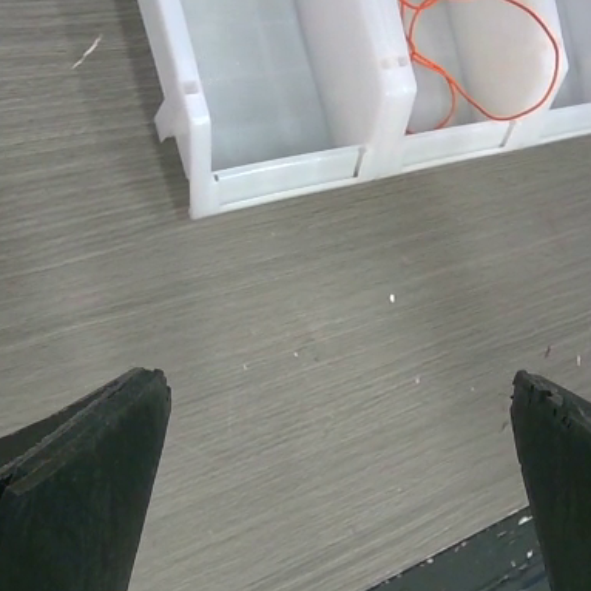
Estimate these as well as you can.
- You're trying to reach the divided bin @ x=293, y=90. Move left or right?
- Left.
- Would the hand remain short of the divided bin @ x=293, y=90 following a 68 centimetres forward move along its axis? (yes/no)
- No.
